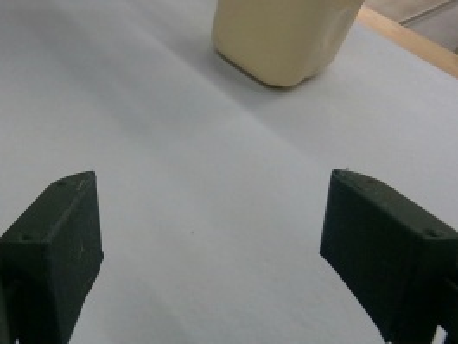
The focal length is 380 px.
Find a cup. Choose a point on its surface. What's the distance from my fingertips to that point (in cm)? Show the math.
Where the fingertips would meet: pixel (215, 227), depth ~ 11.2 cm
Cup: pixel (279, 38), depth ~ 25.3 cm
Ahead = object depth - fingertip depth = 25.3 - 11.2 = 14.1 cm
Right of the fingertips ~ 5.4 cm
Down from the fingertips ~ -11.9 cm
Total distance = sqrt(ahead**2 + right**2 + down**2) = sqrt(14.1**2 + 5.4**2 + (-11.9)**2) = 19.2 cm
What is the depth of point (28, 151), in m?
0.212
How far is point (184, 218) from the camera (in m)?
0.199
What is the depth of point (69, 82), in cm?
25.4
